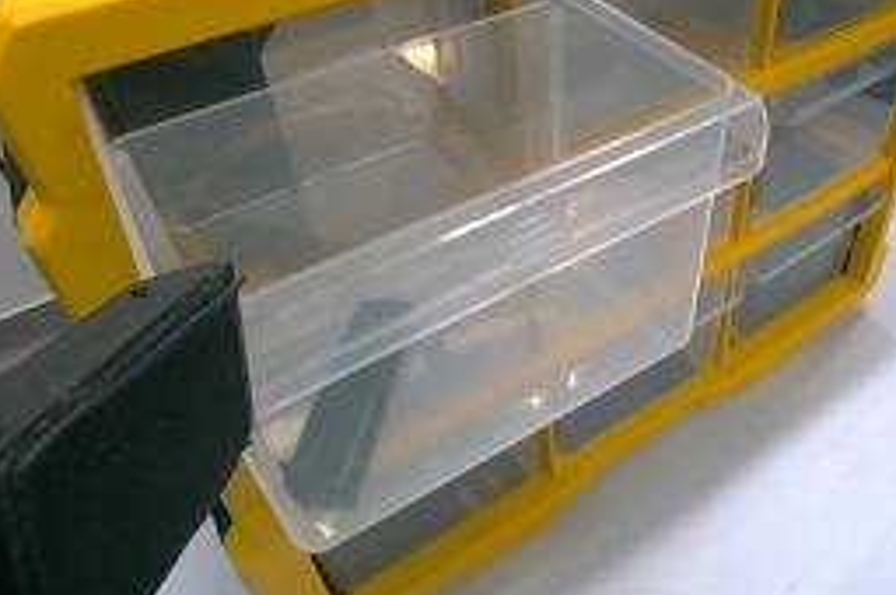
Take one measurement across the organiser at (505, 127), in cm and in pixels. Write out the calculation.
True size ≈ 9.9 cm
Edge pixels: (383, 49), (568, 407)
Size in the image = √((568 - 383)² + (407 - 49)²) = 403 px
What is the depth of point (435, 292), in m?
0.124
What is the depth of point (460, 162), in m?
0.209
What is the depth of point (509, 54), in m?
0.201
